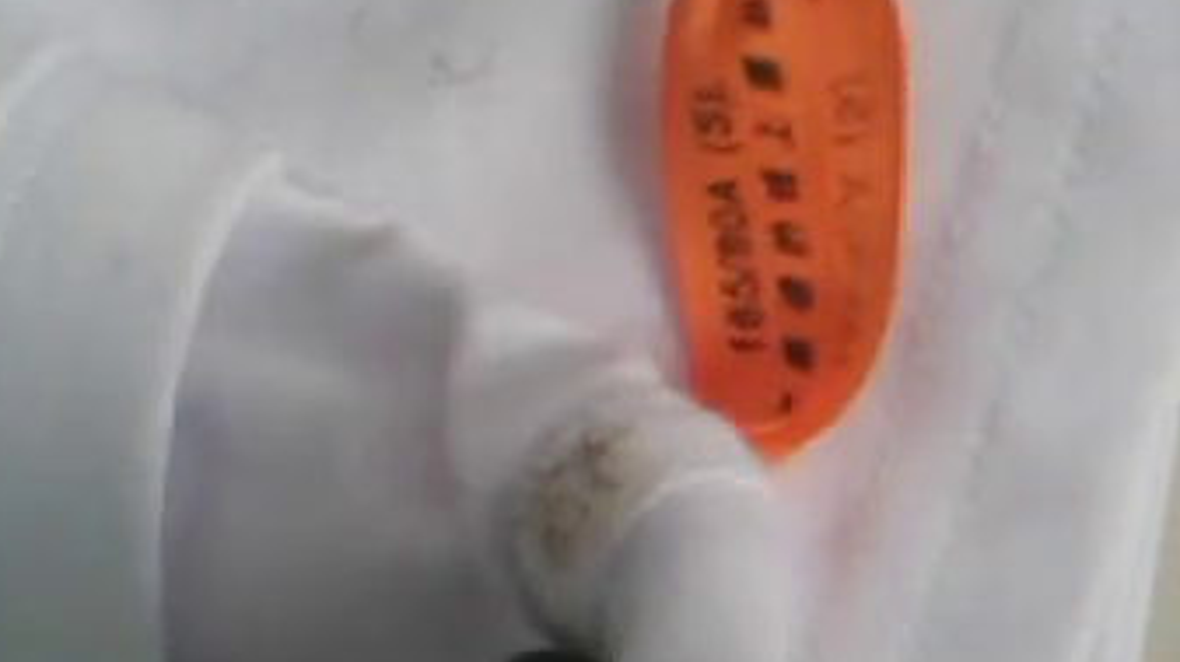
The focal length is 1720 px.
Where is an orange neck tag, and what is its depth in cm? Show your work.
Position in the image: (786, 183)
Endpoints: (663, 173), (908, 173)
Size in the image = 908 - 663 = 245 px
True size ≈ 1.9 cm
Depth = focal length * true size / size in the image = 1720 * 1.9 / 245 = 13.3 cm
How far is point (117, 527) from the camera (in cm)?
13.8
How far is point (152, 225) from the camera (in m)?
0.137
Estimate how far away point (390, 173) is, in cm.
13.9
